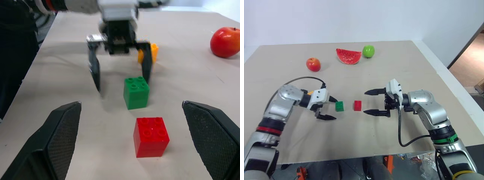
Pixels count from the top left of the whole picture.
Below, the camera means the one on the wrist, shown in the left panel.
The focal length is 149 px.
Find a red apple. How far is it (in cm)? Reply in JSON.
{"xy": [225, 42], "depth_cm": 34.8}
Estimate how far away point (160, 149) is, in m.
0.161
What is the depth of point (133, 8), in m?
0.172
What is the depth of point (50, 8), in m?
0.269
